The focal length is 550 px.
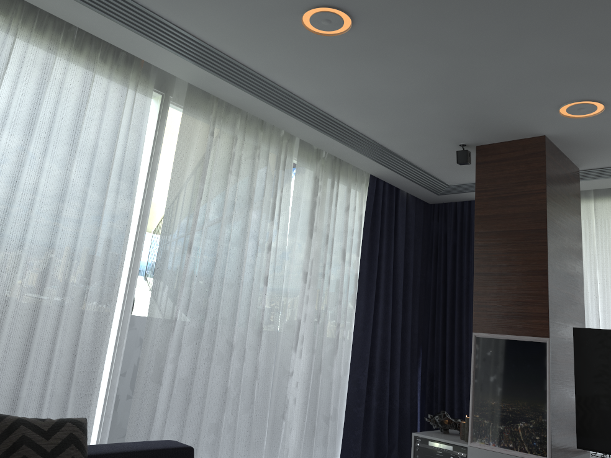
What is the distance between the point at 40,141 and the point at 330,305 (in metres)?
2.58

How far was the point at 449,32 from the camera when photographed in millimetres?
2611

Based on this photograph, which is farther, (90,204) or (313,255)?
(313,255)

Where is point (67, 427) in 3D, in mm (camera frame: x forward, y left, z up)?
(2228, 933, -775)

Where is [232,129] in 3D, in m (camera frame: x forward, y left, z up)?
(3.78, 0.51, 0.69)

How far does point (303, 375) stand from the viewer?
4.26 metres

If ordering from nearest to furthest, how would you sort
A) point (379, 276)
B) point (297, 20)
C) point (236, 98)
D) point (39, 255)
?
point (297, 20)
point (39, 255)
point (236, 98)
point (379, 276)

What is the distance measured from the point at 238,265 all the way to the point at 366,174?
1.78 meters

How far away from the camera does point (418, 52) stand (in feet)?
9.26

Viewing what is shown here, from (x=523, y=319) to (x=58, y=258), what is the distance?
9.25 feet

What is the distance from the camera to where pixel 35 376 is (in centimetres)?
284

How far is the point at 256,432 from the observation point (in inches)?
152

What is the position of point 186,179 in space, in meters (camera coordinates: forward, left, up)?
(3.55, 0.77, 0.33)

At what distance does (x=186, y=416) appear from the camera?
3392 mm

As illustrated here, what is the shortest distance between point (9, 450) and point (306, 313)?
250 cm

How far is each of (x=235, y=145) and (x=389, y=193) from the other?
2006mm

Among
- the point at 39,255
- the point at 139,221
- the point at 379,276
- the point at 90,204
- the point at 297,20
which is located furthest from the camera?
the point at 379,276

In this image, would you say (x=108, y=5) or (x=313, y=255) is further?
(x=313, y=255)

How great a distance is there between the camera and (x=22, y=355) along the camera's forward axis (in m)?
2.74

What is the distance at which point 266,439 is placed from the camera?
3.92 m

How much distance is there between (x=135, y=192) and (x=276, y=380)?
1711 mm

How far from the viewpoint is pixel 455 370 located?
524 cm

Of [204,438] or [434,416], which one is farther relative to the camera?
[434,416]
